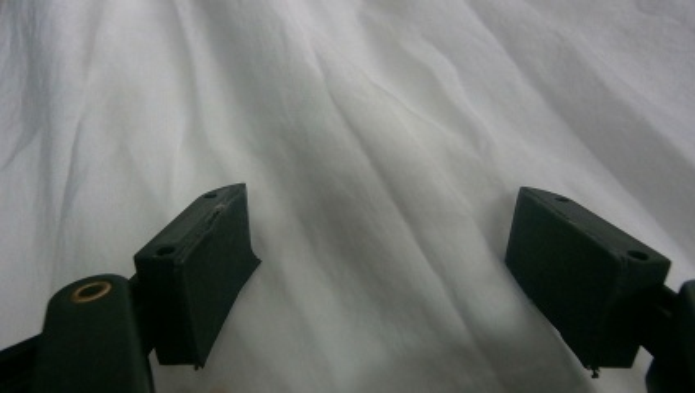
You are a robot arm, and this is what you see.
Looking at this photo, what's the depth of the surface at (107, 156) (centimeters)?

14.9 cm

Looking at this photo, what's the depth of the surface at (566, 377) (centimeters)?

9.3 cm

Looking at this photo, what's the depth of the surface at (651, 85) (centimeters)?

14.8 cm

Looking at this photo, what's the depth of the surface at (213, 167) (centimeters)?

14.9 cm

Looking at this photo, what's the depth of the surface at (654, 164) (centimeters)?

13.4 cm

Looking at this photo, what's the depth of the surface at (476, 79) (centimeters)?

15.6 cm

